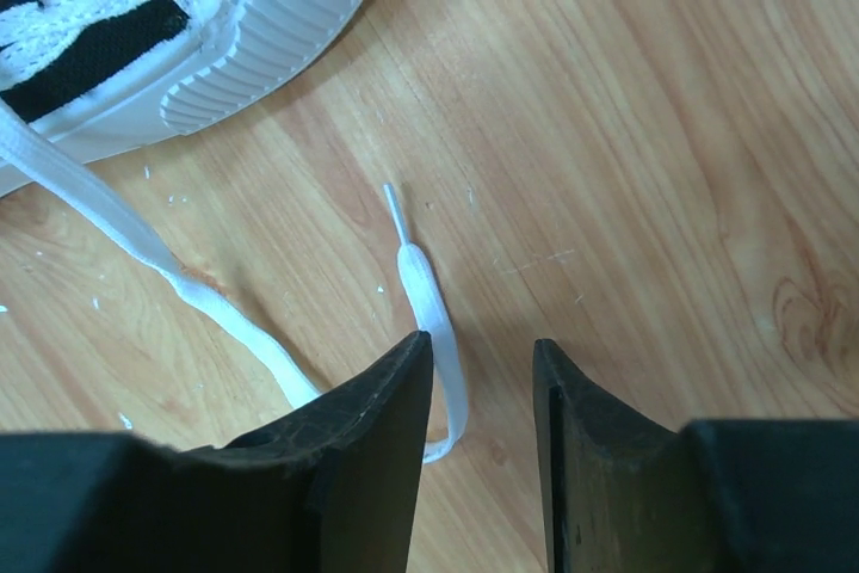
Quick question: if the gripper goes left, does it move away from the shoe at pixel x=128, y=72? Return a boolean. false
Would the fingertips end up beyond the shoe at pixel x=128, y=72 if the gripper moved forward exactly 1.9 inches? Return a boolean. true
